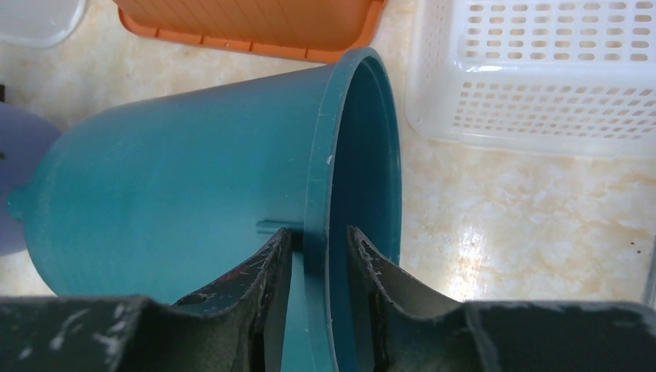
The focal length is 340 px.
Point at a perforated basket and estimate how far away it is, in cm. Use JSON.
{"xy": [531, 75], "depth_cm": 25.5}
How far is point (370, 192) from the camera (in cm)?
28.2
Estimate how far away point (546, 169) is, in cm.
33.5
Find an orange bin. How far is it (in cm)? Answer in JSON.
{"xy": [308, 30], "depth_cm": 37.0}
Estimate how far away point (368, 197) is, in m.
0.28
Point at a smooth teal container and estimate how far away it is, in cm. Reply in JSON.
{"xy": [167, 186], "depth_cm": 17.9}
